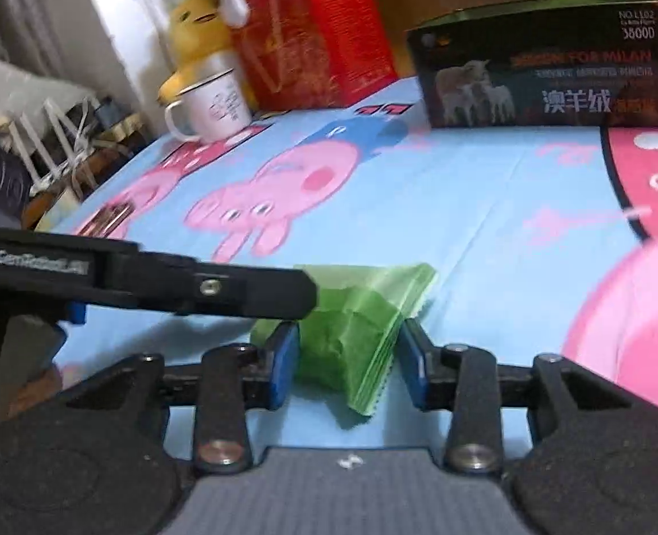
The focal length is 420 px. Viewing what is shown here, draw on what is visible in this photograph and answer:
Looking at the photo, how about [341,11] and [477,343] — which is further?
[341,11]

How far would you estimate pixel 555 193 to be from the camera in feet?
0.646

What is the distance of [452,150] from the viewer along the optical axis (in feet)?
0.907

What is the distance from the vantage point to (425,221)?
224mm

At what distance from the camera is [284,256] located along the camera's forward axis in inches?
9.87

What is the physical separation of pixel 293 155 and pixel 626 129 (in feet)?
0.926

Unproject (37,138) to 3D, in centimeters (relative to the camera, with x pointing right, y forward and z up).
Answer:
(-59.7, 69.3, 24.4)

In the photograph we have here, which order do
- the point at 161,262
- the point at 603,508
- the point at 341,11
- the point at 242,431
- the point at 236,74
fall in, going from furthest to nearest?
the point at 236,74 → the point at 341,11 → the point at 161,262 → the point at 242,431 → the point at 603,508

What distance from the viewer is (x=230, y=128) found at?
0.541 meters

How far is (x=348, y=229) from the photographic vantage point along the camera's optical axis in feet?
0.814

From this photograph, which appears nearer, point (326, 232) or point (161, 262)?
point (161, 262)

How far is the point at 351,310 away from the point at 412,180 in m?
0.156

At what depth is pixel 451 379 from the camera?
0.095 metres

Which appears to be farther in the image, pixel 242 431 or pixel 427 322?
pixel 427 322

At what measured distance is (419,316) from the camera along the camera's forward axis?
0.174m

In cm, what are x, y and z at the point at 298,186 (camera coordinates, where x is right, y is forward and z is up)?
(-2.3, 32.1, 6.1)

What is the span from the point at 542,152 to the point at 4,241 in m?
0.270

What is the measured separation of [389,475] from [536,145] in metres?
0.247

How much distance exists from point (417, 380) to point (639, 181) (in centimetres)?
17.0

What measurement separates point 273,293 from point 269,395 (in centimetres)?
5.5

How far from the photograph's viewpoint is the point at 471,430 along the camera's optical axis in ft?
0.211

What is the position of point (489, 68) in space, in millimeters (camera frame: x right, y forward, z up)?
(110, 257, 135)

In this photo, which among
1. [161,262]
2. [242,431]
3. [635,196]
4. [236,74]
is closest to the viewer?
[242,431]
